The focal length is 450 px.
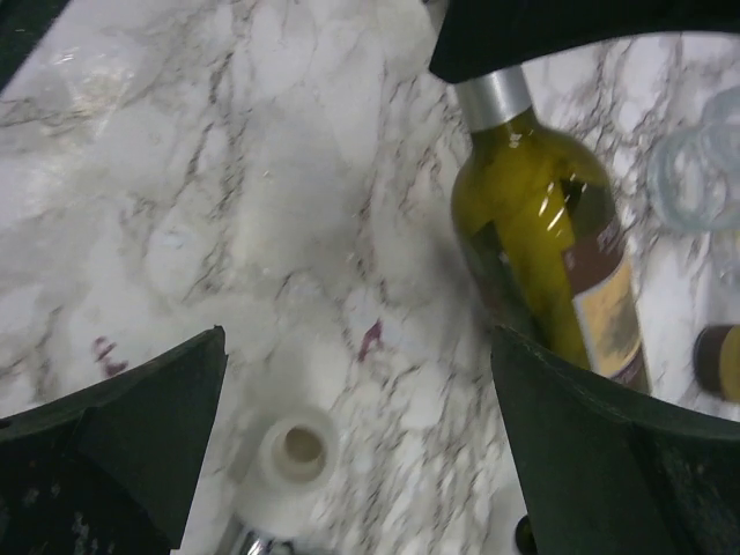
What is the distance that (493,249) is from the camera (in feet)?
0.662

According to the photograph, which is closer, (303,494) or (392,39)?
(303,494)

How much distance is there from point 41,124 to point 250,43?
0.355 feet

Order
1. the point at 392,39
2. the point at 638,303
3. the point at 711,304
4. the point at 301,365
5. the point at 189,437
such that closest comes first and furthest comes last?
the point at 189,437, the point at 301,365, the point at 392,39, the point at 638,303, the point at 711,304

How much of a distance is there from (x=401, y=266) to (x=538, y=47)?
150 mm

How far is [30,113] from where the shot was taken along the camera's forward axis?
196 mm

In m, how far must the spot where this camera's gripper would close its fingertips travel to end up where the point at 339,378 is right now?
0.115

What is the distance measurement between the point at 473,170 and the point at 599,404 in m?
0.136

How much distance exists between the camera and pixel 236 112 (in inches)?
9.28

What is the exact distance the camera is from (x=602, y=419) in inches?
2.95

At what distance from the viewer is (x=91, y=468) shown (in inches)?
3.14

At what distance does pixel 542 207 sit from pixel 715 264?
1.210 ft

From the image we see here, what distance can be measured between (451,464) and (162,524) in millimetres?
219

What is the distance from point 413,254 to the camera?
282mm

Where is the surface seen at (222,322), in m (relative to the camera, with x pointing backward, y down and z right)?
(-0.229, 0.021, -0.077)

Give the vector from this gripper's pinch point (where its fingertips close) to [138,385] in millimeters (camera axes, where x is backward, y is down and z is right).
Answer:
(52, 3, -45)

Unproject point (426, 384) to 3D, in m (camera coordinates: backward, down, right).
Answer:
(-0.283, 0.065, 0.033)

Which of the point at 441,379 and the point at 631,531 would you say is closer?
the point at 631,531

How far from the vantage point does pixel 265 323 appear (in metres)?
0.239

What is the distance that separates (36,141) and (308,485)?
191mm

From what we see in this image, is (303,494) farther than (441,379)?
No

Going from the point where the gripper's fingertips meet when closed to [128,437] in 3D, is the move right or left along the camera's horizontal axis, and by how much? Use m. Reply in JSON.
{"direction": "left", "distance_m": 0.044}

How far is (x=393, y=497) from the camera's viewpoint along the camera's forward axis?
270 millimetres

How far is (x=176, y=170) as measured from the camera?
0.222 metres

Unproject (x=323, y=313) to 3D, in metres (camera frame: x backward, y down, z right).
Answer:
(-0.254, 0.018, -0.028)

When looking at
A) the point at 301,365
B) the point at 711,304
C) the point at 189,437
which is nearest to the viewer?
the point at 189,437

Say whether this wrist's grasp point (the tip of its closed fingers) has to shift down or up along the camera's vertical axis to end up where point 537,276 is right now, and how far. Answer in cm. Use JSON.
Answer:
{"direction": "up", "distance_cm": 2.1}
